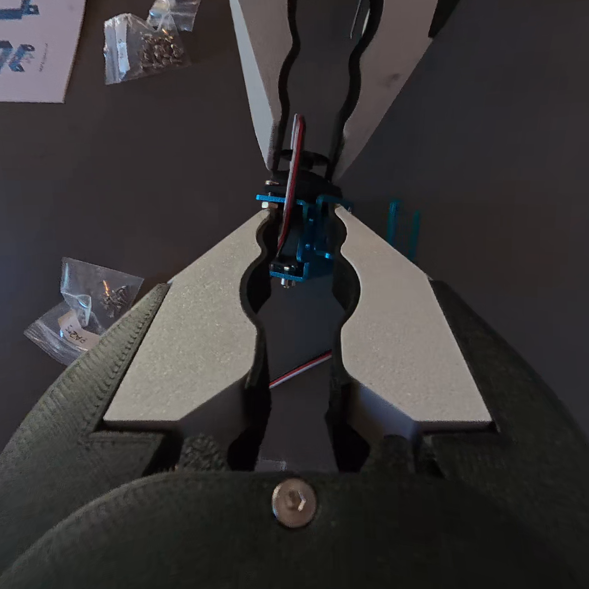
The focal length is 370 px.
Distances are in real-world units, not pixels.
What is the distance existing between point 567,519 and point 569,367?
0.468ft

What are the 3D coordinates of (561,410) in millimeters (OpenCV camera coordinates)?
(47, 20, 67)

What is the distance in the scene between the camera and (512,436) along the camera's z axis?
2.53 inches

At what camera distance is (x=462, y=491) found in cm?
5.5

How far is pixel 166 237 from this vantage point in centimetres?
21.5

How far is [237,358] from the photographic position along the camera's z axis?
0.256 feet

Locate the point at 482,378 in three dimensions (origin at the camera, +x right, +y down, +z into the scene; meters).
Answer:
(0.036, 0.015, 0.073)

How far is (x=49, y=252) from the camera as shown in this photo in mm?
230

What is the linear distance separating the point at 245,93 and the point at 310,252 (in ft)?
0.42

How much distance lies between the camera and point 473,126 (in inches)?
7.21

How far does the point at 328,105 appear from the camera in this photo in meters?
0.20

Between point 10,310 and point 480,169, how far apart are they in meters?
0.28

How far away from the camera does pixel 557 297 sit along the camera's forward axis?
0.563 ft

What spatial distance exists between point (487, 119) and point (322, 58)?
0.328ft

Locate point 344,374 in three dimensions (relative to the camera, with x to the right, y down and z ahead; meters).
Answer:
(0.010, 0.015, 0.074)

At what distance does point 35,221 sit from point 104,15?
5.84 inches

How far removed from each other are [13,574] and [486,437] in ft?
0.22

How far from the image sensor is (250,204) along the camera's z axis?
20.6 centimetres
